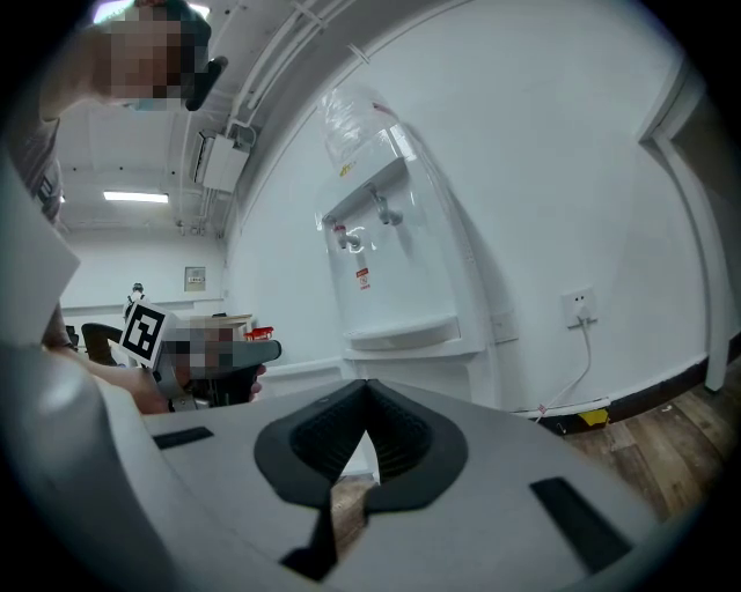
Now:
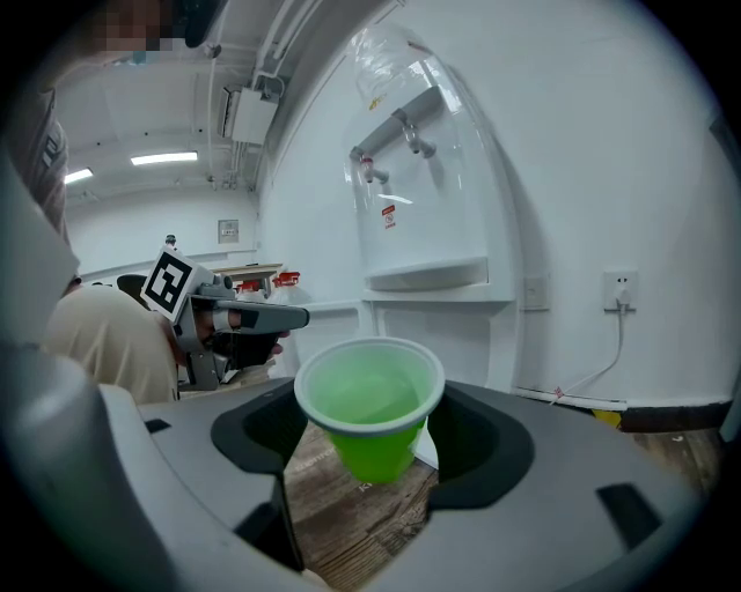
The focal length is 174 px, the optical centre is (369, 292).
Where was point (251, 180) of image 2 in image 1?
[220, 227]
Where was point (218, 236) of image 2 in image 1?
[184, 283]
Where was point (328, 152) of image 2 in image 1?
[297, 205]
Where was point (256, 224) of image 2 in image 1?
[223, 272]
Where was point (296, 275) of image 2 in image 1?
[270, 330]
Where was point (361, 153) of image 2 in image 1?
[334, 220]
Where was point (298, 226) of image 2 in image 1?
[268, 276]
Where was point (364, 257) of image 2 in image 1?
[342, 317]
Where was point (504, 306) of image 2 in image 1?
[477, 354]
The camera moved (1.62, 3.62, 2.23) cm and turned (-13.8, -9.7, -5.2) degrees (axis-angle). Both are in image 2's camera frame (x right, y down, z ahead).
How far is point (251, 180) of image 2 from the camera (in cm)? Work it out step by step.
Match in image 1: (220, 227)
Lens distortion: too large to triangulate
Estimated depth ≈ 319.0 cm
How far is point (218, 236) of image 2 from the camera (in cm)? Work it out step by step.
Match in image 1: (184, 283)
Lens distortion: too large to triangulate
Estimated depth ≈ 303.3 cm
